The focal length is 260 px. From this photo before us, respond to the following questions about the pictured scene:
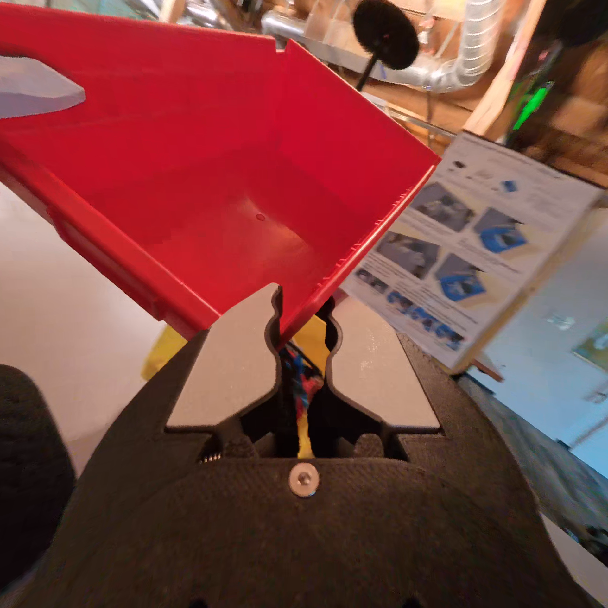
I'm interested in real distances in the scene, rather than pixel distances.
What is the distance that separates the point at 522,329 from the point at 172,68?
16.309 feet

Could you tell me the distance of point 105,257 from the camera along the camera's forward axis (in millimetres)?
128

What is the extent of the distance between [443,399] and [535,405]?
17.258ft

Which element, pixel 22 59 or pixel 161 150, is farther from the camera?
pixel 161 150

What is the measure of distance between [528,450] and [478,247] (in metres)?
3.685

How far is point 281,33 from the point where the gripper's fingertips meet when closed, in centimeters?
494.9

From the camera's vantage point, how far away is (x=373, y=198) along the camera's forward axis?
310 mm

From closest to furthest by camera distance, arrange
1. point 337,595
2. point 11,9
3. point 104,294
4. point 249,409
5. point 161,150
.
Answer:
point 337,595
point 249,409
point 11,9
point 161,150
point 104,294

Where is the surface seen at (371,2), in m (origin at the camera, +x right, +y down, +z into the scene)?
(0.323, -1.435, 1.214)

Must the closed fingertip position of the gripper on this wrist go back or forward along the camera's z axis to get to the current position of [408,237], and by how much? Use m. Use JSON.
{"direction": "forward", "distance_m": 0.402}

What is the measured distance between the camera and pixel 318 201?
0.308 meters

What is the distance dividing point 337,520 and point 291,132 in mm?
365

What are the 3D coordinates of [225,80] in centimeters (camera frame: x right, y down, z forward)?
(-7.3, -20.9, 23.8)

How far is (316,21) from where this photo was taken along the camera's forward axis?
312.7cm

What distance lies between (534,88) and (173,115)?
12.931 ft

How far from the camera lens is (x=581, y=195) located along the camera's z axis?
18.93 inches

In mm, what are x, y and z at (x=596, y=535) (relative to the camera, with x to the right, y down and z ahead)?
(2325, 1837, 2026)

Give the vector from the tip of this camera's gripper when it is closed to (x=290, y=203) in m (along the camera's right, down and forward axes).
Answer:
(-0.015, -0.105, 0.142)

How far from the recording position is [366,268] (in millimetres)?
566

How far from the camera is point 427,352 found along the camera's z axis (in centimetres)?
50.9

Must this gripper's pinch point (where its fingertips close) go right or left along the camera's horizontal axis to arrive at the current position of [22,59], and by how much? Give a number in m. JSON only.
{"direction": "left", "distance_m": 0.142}

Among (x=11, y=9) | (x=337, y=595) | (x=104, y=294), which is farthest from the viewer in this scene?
(x=104, y=294)

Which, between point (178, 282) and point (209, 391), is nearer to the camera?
point (209, 391)

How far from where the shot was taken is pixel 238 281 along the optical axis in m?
0.213

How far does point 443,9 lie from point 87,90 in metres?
3.699

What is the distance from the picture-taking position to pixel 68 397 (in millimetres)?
261

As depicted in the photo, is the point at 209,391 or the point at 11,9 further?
the point at 11,9
